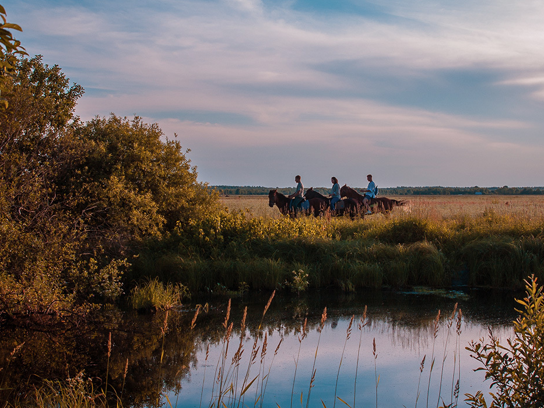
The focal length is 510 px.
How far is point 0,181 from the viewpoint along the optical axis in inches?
297

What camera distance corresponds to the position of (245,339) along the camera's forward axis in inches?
292

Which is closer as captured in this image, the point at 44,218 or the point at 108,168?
the point at 44,218

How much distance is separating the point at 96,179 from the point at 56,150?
1.50 m

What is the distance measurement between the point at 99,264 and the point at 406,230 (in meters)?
7.79

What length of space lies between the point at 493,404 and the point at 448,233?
10.2 metres

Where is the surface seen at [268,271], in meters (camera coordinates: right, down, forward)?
(-0.06, 1.47, 11.12)

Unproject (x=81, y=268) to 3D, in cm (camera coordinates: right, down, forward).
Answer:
(-331, 113, 919)

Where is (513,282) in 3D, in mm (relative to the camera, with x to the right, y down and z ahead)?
(5205, 1702, 10651)

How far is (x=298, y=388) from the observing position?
5.74m

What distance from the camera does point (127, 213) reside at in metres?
10.7

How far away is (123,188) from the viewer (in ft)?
35.1

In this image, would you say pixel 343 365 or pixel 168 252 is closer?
pixel 343 365

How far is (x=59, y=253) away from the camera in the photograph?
8155mm

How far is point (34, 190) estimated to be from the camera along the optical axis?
330 inches

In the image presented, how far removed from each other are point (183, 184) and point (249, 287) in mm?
3284

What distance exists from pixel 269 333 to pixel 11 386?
11.2ft

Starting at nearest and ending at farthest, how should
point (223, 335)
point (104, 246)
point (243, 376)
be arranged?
point (243, 376) < point (223, 335) < point (104, 246)

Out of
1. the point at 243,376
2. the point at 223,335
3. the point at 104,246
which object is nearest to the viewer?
the point at 243,376

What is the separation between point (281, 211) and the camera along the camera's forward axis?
18.7 metres

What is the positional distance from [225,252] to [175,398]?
6.62 metres

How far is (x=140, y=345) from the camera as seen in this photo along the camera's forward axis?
289 inches
